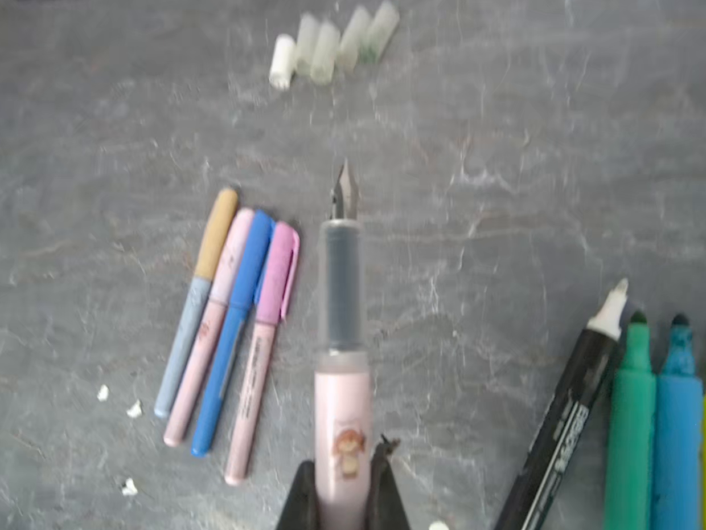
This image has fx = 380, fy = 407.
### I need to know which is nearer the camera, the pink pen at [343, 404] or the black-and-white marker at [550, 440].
the pink pen

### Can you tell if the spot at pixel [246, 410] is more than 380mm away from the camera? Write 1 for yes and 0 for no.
0

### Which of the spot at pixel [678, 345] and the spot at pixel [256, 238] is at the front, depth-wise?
the spot at pixel [678, 345]

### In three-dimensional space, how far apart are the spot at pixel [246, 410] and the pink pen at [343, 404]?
143mm

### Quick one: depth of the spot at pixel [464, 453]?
183mm

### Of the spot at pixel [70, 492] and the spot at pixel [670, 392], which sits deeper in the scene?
the spot at pixel [70, 492]

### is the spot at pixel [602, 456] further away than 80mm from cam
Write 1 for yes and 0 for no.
1

